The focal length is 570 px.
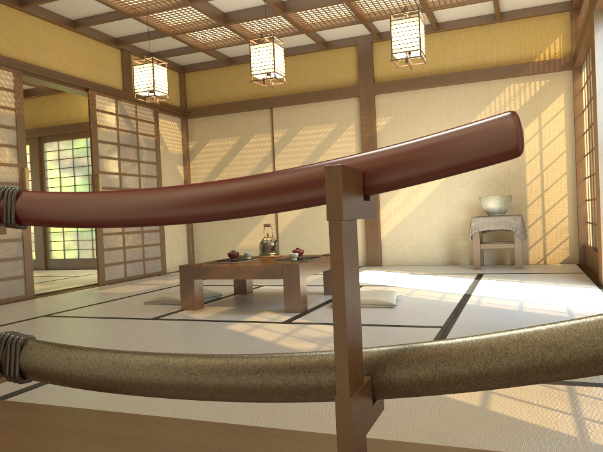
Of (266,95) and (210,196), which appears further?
(266,95)

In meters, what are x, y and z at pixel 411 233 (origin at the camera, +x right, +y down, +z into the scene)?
(1.41, 0.09, 7.29)

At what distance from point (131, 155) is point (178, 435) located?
6125mm

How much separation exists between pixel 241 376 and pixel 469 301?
368 centimetres

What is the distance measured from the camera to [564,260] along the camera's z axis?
6.66 metres

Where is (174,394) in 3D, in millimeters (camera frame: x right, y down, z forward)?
(-189, 252, 846)

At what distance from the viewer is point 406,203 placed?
731 centimetres

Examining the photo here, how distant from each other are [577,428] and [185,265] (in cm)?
319

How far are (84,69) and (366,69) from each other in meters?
3.45

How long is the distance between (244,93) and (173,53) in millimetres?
1122

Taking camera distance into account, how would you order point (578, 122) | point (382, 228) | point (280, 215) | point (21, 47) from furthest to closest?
point (280, 215), point (382, 228), point (578, 122), point (21, 47)

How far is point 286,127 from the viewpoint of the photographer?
788 centimetres

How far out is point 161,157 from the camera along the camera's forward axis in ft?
25.9

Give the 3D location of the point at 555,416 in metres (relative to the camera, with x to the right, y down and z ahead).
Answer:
(0.81, 0.61, 1.83)

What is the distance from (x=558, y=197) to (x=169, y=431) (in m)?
6.22

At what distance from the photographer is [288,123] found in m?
7.86

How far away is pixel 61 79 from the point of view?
241 inches

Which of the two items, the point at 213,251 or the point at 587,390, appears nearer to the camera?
the point at 587,390

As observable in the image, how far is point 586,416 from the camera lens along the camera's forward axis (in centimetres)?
182

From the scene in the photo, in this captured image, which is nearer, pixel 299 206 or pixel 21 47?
pixel 299 206

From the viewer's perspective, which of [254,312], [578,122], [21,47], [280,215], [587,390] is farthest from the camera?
[280,215]

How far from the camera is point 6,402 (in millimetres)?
1801

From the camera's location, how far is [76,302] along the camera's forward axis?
5151 mm
